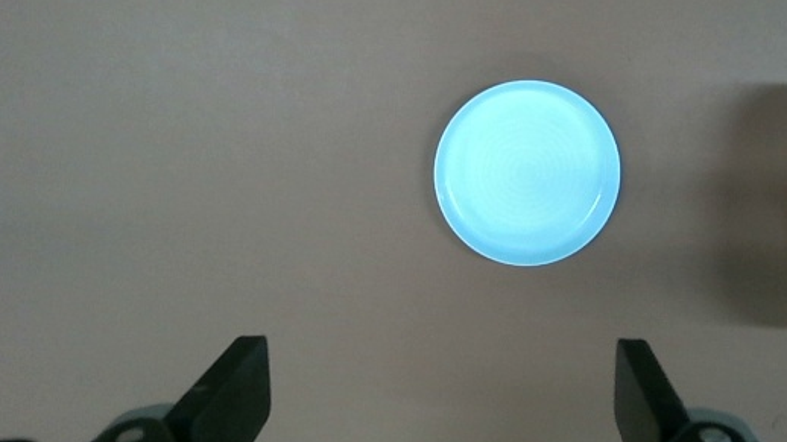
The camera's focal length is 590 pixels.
Does the blue plate near (526, 164) sit on the left-hand side of the gripper in this picture? Write 1 for yes and 0 for no.
=> 0
I need the approach-axis distance from the fingertips to the blue plate near (526, 164). Answer in cm. No need to be exact. Tell me briefly.
=> Approximately 44cm.
